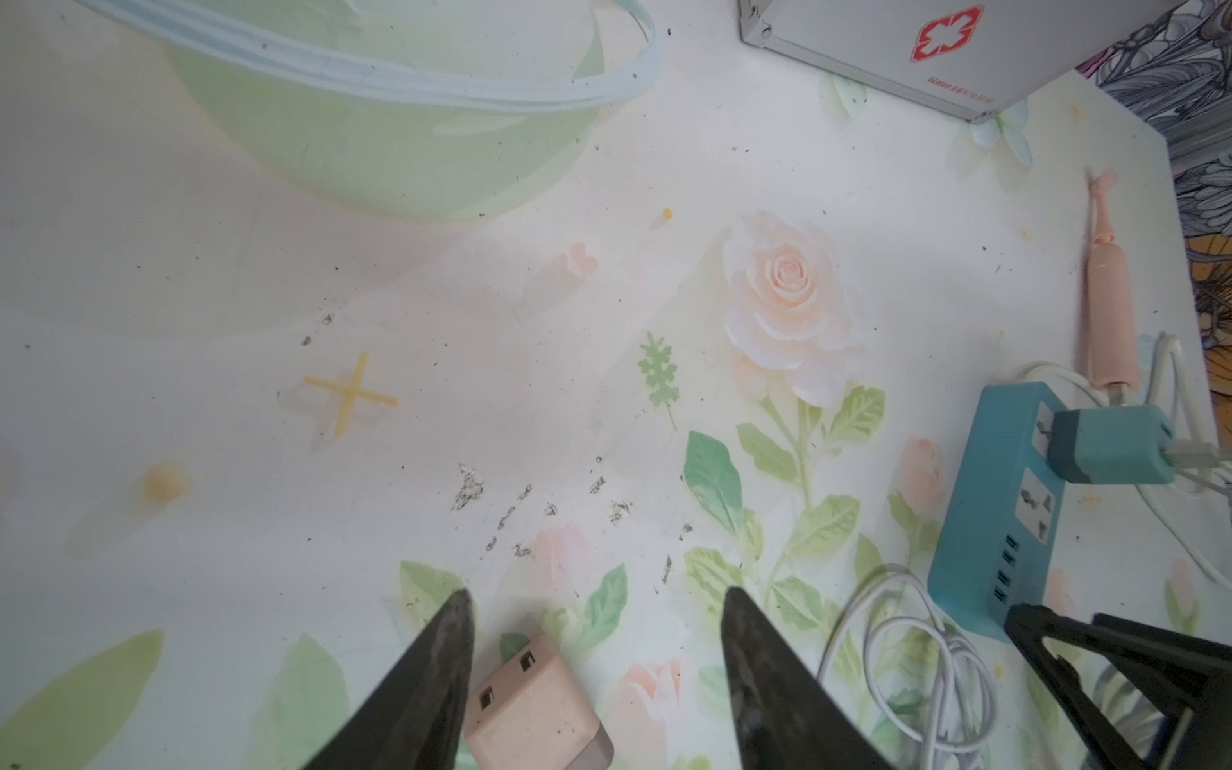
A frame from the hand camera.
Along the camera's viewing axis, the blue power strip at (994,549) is two hundred fifty-seven millimetres out.
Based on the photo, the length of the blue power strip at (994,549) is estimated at one hundred sixty-five millimetres.
